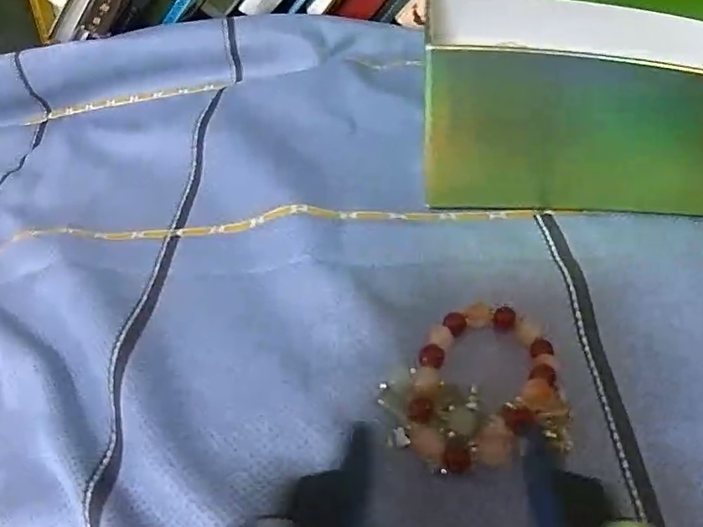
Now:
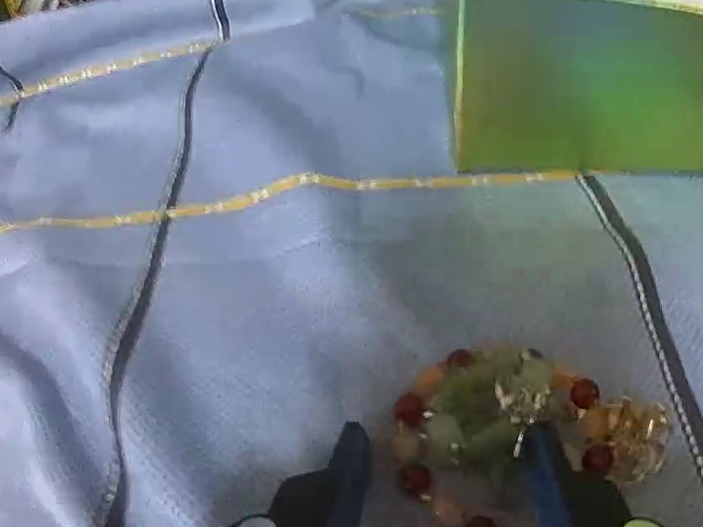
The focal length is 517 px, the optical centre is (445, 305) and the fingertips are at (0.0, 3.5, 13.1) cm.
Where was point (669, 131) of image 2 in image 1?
[630, 175]
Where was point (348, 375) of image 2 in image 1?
[320, 373]
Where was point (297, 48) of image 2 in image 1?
[300, 92]
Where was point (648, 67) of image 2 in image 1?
[615, 118]
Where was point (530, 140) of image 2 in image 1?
[496, 182]
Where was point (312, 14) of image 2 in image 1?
[316, 62]
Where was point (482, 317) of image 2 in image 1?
[438, 333]
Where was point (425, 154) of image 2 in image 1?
[403, 191]
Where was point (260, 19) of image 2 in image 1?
[268, 65]
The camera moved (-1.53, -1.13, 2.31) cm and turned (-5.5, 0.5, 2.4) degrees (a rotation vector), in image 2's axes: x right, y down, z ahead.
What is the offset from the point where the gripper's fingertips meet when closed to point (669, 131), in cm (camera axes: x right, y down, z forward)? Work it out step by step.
In image 1: (630, 175)
Lens distortion: too large to triangulate
Depth by eye ≈ 17.1 cm
Right of the camera ≈ 8.3 cm
Down from the camera ≈ -6.4 cm
Offset = (right, down, depth) - fingertips = (8.3, -6.4, 17.1) - (0.0, 3.5, 13.1) = (8.3, -9.9, 4.0) cm
Between the fingers? no
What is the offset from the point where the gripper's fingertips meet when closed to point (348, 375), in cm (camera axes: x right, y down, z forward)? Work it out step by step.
In image 1: (320, 373)
Lens distortion: small
Without the rotation = (320, 373) rotated by (5.5, -0.5, -2.4) degrees = (318, 328)
Parallax in y = 328 - 375 = -47 px
Pixels from centre = 328 - 305 = 23 px
Depth = (focal length · move down - pixels from centre · move ahead) / parallax = (517 · (-1.13) - 23 · 2.31) / (-47) = (-584.21 - 53.13) / (-47) = -637.34 / (-47) = 13.6 cm
Right of the camera = (x - centre x) · depth / focal length = (348 - 445) · 13.6 / 517 = -2.6 cm
Down from the camera = (y - centre y) · depth / focal length = (375 - 305) · 13.6 / 517 = 1.8 cm
Offset = (right, down, depth) - fingertips = (-2.6, 1.8, 13.6) - (0.0, 3.5, 13.1) = (-2.6, -1.7, 0.5) cm
Between the fingers? maybe
